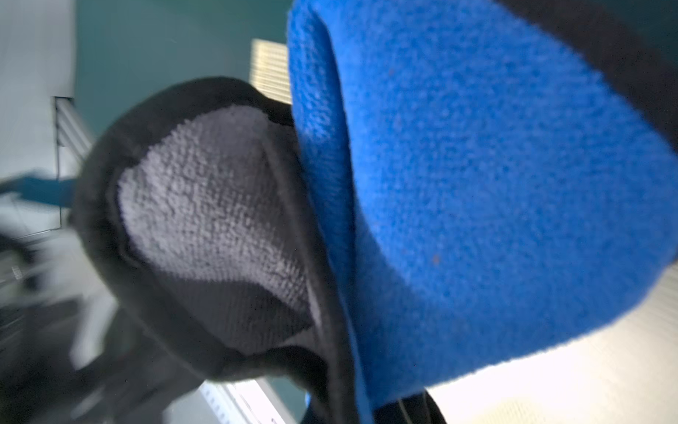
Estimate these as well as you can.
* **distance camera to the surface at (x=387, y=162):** 6cm
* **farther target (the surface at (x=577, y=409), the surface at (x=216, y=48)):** The surface at (x=216, y=48)
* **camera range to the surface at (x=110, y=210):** 6cm
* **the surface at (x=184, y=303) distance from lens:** 6cm
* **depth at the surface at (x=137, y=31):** 24cm
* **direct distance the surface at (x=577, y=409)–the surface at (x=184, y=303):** 19cm
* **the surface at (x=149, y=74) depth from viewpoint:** 25cm
